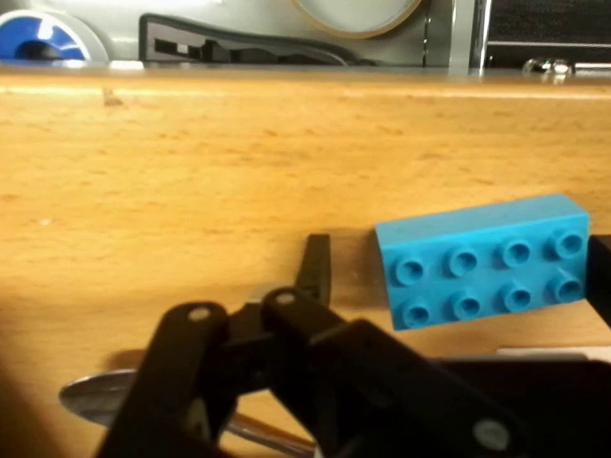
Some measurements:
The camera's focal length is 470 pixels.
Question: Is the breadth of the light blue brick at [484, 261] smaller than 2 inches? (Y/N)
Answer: Y

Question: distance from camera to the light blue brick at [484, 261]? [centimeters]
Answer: 15.3 centimeters

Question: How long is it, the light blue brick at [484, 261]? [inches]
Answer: 2.6 inches

